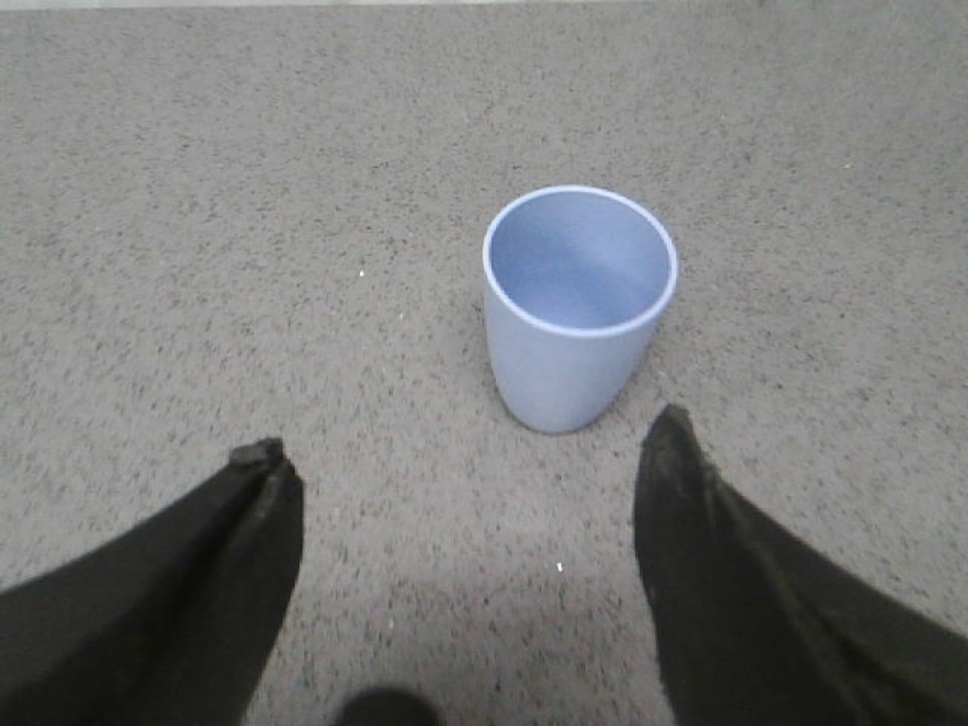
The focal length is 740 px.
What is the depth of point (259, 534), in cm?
9.4
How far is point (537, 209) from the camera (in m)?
0.32
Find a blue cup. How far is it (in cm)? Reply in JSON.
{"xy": [580, 260], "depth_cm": 35.0}
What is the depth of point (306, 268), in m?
0.43
